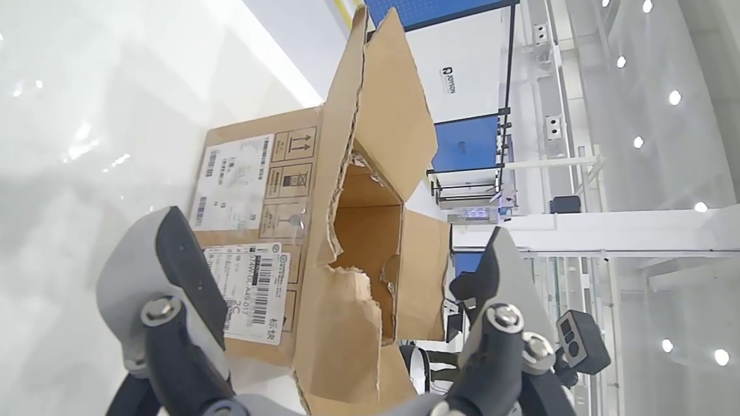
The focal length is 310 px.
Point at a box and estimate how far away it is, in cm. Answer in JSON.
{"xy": [355, 248], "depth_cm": 57.1}
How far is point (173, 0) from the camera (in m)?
0.329
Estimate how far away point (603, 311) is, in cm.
664.6
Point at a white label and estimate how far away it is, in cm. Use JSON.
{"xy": [250, 274], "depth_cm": 27.7}
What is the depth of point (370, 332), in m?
0.158
